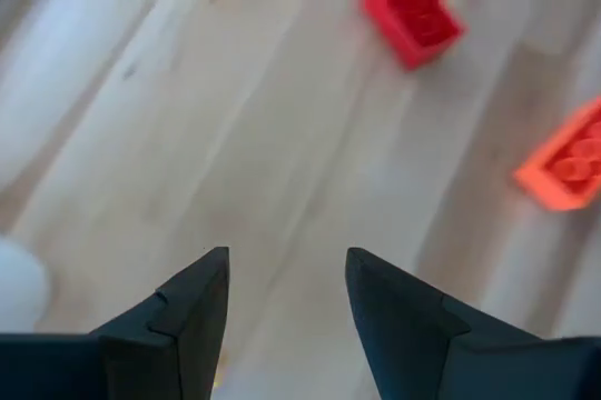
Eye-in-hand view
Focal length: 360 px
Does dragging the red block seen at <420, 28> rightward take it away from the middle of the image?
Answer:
yes
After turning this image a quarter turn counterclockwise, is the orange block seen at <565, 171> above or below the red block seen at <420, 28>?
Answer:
above
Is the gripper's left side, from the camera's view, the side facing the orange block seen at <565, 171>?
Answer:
no
